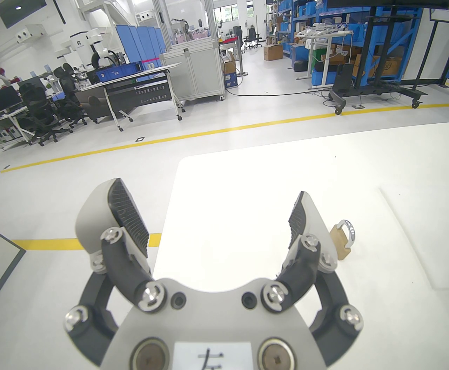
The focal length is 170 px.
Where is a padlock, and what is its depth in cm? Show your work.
Pixel: (339, 238)
Endpoints: (339, 223), (349, 253)
Size in the image = √((349 − 339)² + (253 − 223)²) = 32 px
Physical size ≈ 4.5 cm
Depth = focal length × physical size ÷ size in the image = 170 × 4.5 ÷ 32 = 23.9 cm
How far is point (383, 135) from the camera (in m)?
0.434
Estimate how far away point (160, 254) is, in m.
0.312
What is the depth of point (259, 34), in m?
5.544
